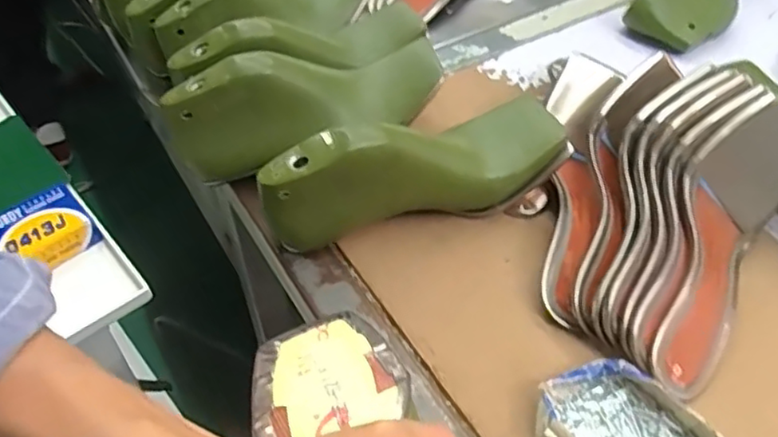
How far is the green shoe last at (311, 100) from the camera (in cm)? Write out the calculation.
Edges: (171, 138), (435, 52)
True span ≈ 22.7 cm
Apparent span = √((435 - 171)² + (138 - 52)²) = 278 px
Focal length ≈ 620 px
Distance = focal length · true span / apparent span = 620 · 22.7 / 278 = 50.6 cm
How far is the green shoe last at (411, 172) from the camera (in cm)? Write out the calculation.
Edges: (260, 200), (567, 135)
True span ≈ 23.8 cm
Apparent span = √((567 - 260)² + (200 - 135)²) = 314 px
Distance = focal length · true span / apparent span = 620 · 23.8 / 314 = 47.0 cm
